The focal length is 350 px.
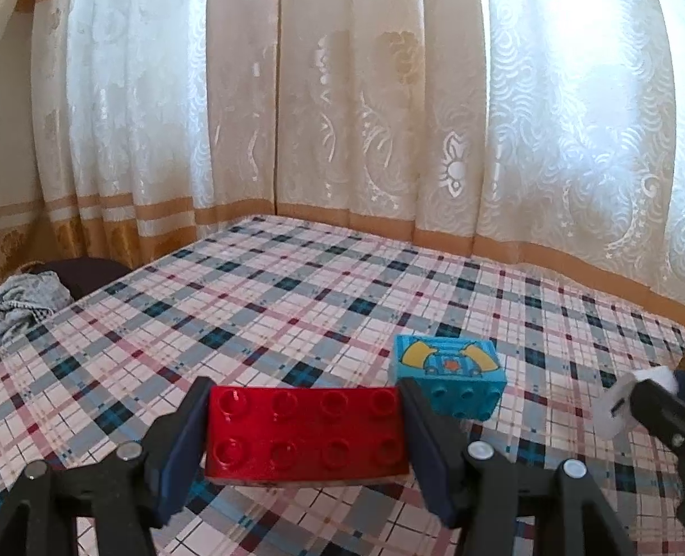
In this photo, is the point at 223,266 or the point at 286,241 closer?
the point at 223,266

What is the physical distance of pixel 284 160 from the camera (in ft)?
1.649

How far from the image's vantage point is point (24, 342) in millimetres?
217

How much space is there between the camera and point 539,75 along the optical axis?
0.310 meters

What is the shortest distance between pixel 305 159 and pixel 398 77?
185 mm

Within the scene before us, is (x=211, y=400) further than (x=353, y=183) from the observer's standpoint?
No

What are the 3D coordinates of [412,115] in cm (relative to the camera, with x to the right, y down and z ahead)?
(9.5, -21.1, 40.5)

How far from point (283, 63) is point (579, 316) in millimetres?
512

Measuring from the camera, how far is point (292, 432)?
0.305ft

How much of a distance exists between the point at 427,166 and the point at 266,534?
0.423 meters

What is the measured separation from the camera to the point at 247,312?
300mm

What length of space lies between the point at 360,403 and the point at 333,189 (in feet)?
1.413

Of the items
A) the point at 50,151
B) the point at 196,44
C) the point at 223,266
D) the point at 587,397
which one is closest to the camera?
the point at 587,397

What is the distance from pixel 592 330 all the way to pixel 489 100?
0.282m

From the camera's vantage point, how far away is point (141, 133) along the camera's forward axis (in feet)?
1.693

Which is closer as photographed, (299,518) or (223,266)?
(299,518)

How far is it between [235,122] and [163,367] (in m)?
0.404

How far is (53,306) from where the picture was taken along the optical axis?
47.0 centimetres

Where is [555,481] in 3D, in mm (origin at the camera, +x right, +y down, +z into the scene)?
(56, 50, 64)

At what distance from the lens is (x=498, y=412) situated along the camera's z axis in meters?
0.207

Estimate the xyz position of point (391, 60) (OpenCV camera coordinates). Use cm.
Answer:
(7.0, -28.1, 37.9)

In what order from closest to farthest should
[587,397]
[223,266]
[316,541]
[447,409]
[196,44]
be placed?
1. [316,541]
2. [447,409]
3. [587,397]
4. [223,266]
5. [196,44]

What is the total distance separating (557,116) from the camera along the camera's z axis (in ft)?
1.118
